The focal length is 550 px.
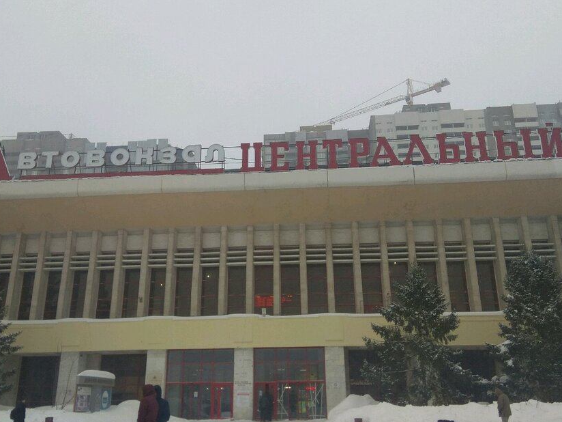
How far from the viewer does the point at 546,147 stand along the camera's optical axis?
38.3 metres

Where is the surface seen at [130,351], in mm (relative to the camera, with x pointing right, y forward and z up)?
(-10078, 36513, -9395)

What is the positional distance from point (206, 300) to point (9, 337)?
13333mm

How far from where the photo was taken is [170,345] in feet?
117

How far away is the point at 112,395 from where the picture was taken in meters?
39.1

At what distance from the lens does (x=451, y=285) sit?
39999 mm

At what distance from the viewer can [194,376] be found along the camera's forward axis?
35520 millimetres

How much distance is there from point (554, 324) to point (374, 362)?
13.9 metres

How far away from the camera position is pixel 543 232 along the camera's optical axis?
131 feet

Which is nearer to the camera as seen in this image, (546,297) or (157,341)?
(546,297)

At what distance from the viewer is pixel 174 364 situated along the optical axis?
35.9 metres

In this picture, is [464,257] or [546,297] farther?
[464,257]

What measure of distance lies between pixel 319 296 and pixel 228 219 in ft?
28.8

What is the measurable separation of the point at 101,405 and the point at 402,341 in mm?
16982

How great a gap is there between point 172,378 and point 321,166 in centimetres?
1798

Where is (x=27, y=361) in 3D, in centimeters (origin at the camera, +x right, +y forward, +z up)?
(-1860, 3989, -1104)

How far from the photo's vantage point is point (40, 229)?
41.4 m

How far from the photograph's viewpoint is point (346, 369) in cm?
3565

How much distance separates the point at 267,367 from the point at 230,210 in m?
11.2

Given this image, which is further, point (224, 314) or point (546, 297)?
point (224, 314)

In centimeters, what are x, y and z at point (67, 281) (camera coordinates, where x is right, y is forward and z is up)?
(-1569, 4012, -520)
